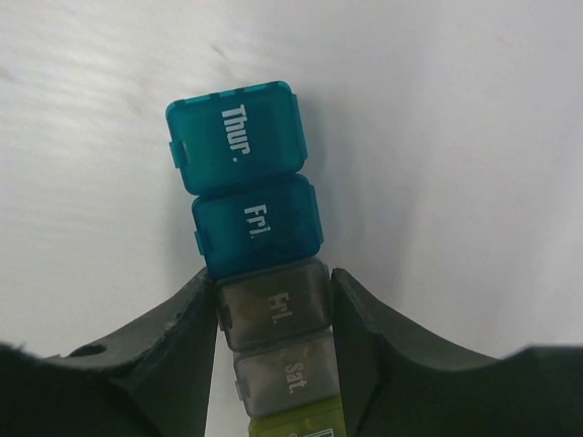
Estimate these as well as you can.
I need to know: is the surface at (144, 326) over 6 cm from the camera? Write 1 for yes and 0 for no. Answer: 1
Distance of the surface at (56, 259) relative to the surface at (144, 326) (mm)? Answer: 85 mm
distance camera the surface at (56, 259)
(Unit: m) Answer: I'd estimate 0.149 m.
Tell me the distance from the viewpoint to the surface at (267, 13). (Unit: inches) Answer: I'd estimate 5.3 in.
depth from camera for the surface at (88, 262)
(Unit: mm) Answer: 150 mm.
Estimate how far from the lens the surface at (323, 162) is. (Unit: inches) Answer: 5.8 in, roughly.
